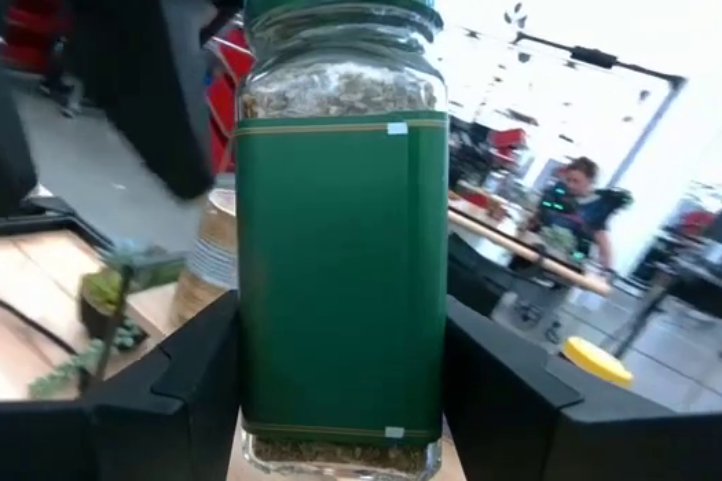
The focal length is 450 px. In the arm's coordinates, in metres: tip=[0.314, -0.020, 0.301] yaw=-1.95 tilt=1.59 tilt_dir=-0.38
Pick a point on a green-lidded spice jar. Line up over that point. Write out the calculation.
Green-lidded spice jar: pixel (344, 234)
Going straight down, the gripper lands at: (339, 311)
Gap right in the image ≈ -0.010 m
Gap up in the image ≈ -0.019 m (measured in the arm's xy plane; from this camera angle, the point appears above the landing spot)
Image right, in the arm's axes = (cos(yaw), sin(yaw)) = (cos(-1.95), sin(-1.95)) = (-0.370, -0.929)
Image up, in the arm's axes = (-sin(yaw), cos(yaw)) = (0.929, -0.370)
Move = gap right × image right + gap up × image up = -0.010 × (-0.370, -0.929) + (-0.019) × (0.929, -0.370) = (-0.014, 0.016) m
Target = tip + move = (0.314, -0.020) + (-0.014, 0.016) = (0.300, -0.004) m
Distance to move = √((-0.014)² + 0.016²) = 0.021 m
Lined up before the move (within 0.02 m)? 0.021 ≥ 0.02, so no
